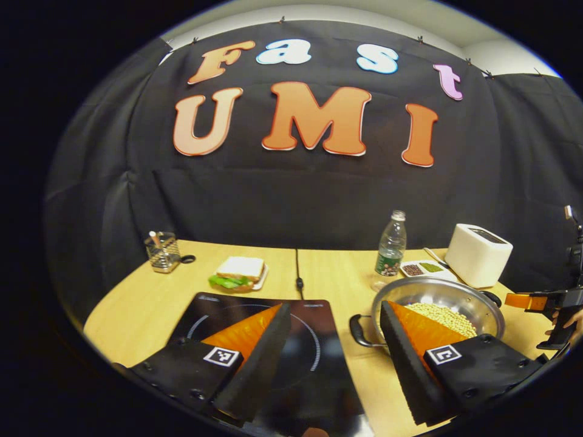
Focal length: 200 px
Determine whether the point at [392, 338] is positioned at a distance of less than 0.06 m from the camera. Return a boolean.
False

At which pixel can you see a plate, and how far away, in meters?
[260, 282], 0.469 m

Let me check the distance from the point at [247, 326] to the steel pot @ [427, 290]. Reply in plain English.
The distance is about 0.362 m.

For this image, determine the depth of the point at [377, 107]. Reply in plain English.
Estimated at 0.528 m.

